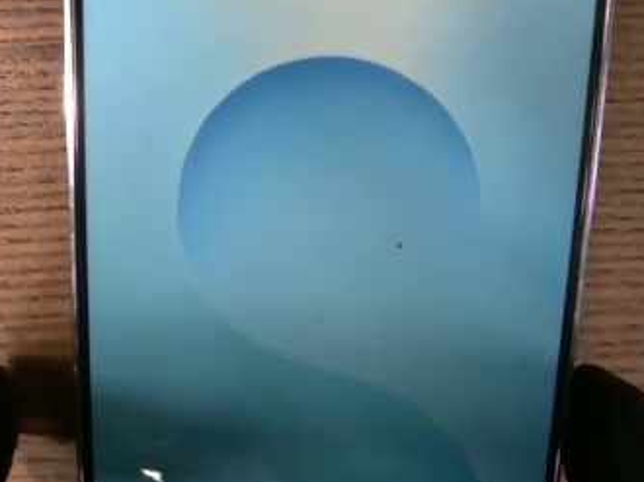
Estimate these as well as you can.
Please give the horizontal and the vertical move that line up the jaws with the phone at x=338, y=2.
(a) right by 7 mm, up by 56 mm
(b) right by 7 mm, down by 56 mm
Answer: a
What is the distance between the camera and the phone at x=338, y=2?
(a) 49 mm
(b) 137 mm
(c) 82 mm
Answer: c
